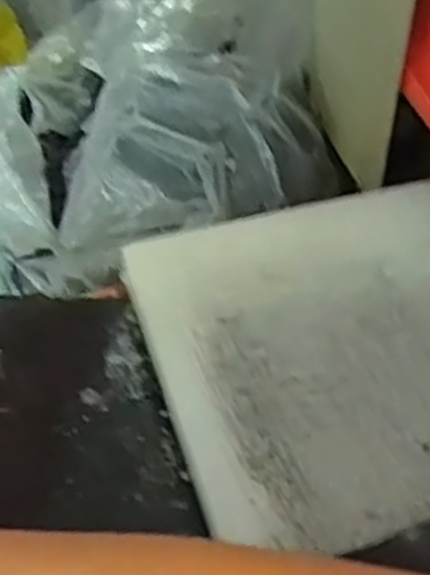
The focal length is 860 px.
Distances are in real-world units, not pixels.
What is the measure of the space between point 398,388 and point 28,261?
0.394 m

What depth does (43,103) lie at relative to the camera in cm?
86.7

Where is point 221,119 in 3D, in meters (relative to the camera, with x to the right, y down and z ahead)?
(0.007, -0.156, 0.809)

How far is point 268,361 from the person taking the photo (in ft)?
1.888

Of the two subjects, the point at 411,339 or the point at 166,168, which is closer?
the point at 411,339

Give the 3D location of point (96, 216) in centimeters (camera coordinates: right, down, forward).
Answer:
(-10.6, -6.3, 79.6)

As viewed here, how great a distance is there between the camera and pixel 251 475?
510 millimetres

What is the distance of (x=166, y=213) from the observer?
79.6cm

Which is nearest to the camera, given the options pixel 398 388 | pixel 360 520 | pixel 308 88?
pixel 360 520

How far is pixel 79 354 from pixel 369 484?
0.216 metres

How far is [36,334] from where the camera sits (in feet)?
1.950

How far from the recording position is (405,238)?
2.140 ft

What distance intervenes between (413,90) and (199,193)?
8.32 inches

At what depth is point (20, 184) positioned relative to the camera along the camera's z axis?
0.817m

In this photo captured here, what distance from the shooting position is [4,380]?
56.6cm

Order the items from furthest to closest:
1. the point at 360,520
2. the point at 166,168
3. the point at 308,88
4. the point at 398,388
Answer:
1. the point at 308,88
2. the point at 166,168
3. the point at 398,388
4. the point at 360,520

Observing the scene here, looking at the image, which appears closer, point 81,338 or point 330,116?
point 81,338

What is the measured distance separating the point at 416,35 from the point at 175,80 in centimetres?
22.8

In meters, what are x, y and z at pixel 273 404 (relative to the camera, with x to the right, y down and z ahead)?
(0.038, 0.076, 0.553)

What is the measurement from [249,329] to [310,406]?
73mm

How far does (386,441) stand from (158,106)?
40.4 centimetres

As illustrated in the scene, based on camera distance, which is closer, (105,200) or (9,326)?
(9,326)

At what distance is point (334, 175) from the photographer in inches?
34.99
